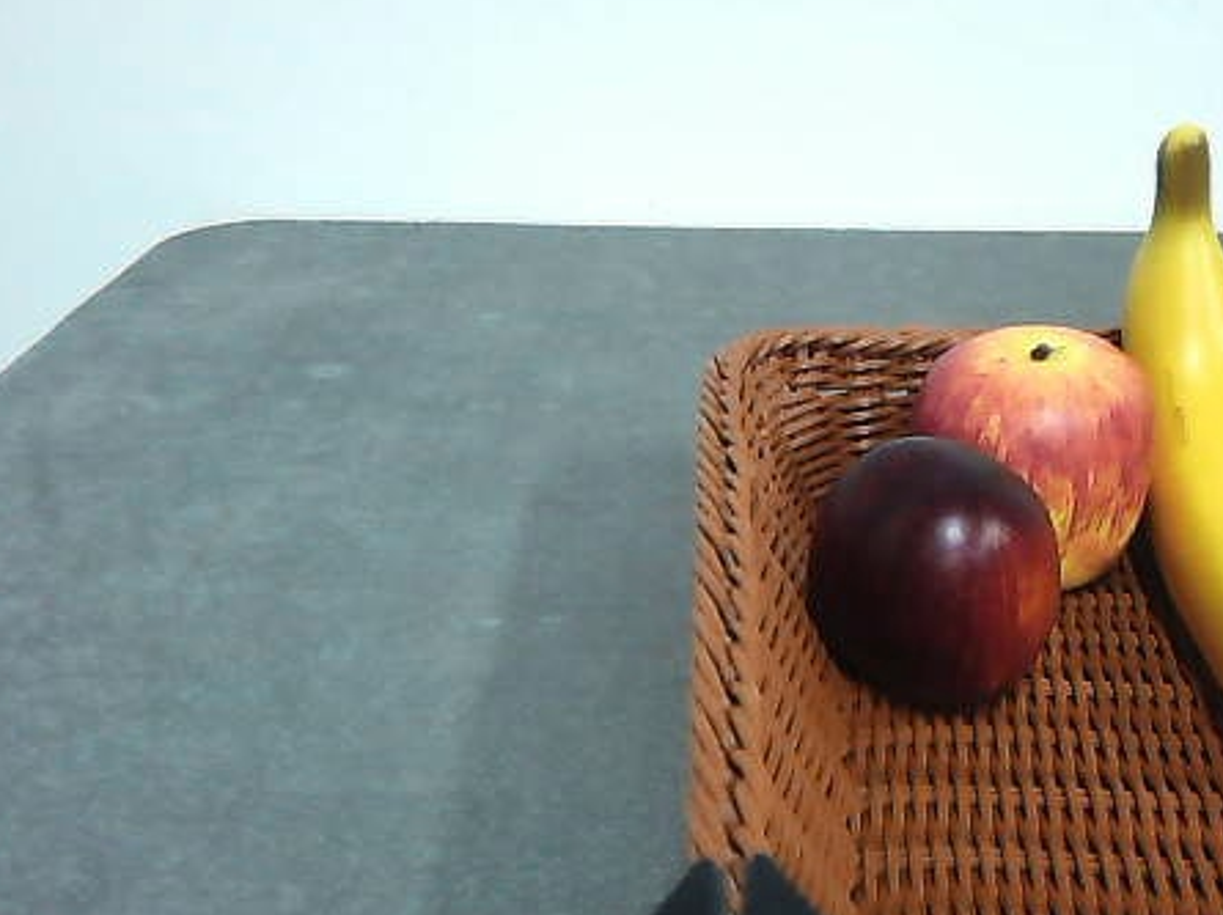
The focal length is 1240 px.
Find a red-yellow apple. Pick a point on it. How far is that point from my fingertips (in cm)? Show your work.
Where the fingertips would meet: pixel (745, 895), depth ≈ 12.3 cm
Red-yellow apple: pixel (1040, 394), depth ≈ 34.0 cm
Ahead = object depth − fingertip depth = 34.0 − 12.3 = 21.7 cm
Right of the fingertips ≈ 8.2 cm
Down from the fingertips ≈ -8.4 cm
Straight-line distance = √(ahead² + right² + down²) = √(21.7² + 8.2² + (-8.4)²) = 24.7 cm
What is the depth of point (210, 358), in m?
0.532
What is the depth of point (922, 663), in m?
0.309
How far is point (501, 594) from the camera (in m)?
0.383
